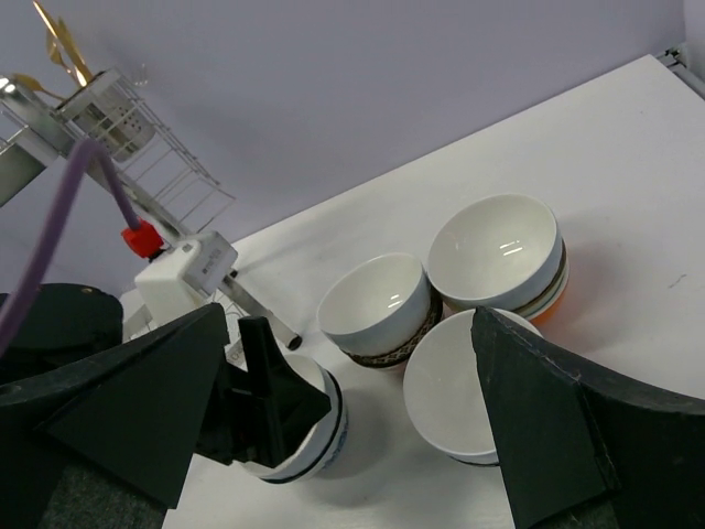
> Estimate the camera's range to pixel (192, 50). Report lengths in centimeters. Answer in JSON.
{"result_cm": 61.6}
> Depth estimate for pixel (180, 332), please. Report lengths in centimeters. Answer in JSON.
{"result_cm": 11.5}
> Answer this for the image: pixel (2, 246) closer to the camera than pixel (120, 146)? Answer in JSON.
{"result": false}
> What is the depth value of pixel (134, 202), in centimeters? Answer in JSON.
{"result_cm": 47.4}
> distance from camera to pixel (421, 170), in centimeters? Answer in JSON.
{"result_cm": 69.2}
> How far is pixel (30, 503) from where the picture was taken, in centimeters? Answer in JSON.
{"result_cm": 6.7}
